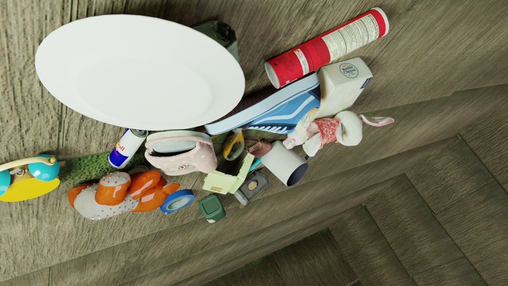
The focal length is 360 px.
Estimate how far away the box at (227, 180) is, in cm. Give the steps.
Opposite edges: (202, 187), (253, 160)
True size across the line of sight ≈ 14.2 cm
Apparent size = √((253 − 202)² + (187 − 160)²) = 58 px
Depth = focal length × true size ÷ apparent size = 360 × 14.2 ÷ 58 = 88.1 cm
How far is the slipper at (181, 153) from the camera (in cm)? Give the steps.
Opposite edges: (144, 155), (214, 150)
True size across the line of sight ≈ 12.9 cm
Apparent size = √((214 − 144)² + (155 − 150)²) = 70 px
Depth = focal length × true size ÷ apparent size = 360 × 12.9 ÷ 70 = 66.3 cm
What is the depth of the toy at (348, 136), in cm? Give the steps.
Opposite edges: (302, 144), (393, 121)
True size across the line of sight ≈ 20.9 cm
Apparent size = √((393 − 302)² + (144 − 121)²) = 94 px
Depth = focal length × true size ÷ apparent size = 360 × 20.9 ÷ 94 = 80.0 cm
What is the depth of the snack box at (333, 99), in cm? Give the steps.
Opposite edges: (294, 130), (371, 73)
True size across the line of sight ≈ 21.7 cm
Apparent size = √((371 − 294)² + (130 − 73)²) = 96 px
Depth = focal length × true size ÷ apparent size = 360 × 21.7 ÷ 96 = 81.4 cm
